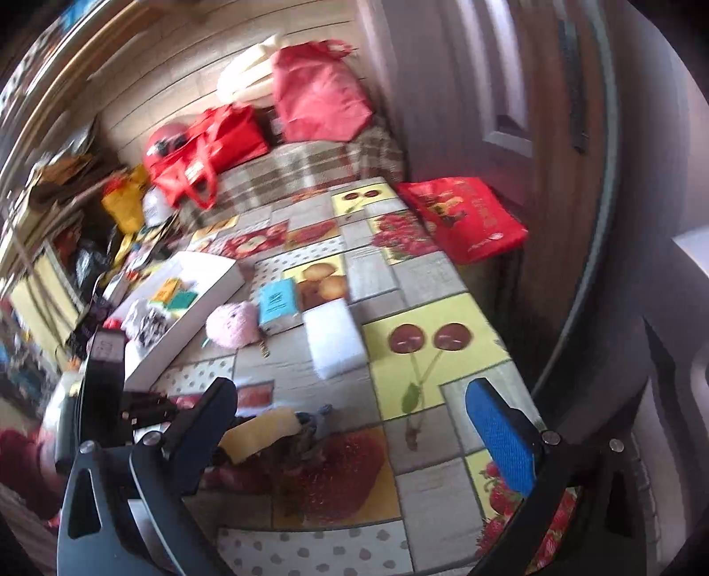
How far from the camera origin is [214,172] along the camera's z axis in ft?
2.28

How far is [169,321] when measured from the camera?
386 mm

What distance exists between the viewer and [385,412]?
8.67 inches

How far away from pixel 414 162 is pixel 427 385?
0.68 m

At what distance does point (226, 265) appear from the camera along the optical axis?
1.390 ft

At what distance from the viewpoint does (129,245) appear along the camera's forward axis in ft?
2.77

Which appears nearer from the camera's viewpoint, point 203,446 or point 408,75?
point 203,446

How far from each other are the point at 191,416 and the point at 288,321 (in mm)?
242

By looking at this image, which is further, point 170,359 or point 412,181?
point 412,181

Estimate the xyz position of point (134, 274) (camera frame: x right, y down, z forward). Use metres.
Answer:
(-0.645, -0.076, 0.621)

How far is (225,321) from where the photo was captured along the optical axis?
30.6 cm

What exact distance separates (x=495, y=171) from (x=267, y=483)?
73.9cm

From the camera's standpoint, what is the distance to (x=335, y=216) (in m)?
0.53

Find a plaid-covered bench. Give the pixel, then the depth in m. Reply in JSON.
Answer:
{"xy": [310, 169], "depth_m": 0.708}

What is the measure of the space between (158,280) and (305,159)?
1.648ft

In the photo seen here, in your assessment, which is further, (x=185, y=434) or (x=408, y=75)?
(x=408, y=75)

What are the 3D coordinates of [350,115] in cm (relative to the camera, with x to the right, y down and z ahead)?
(-0.2, -47.3, 58.8)

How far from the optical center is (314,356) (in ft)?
0.87
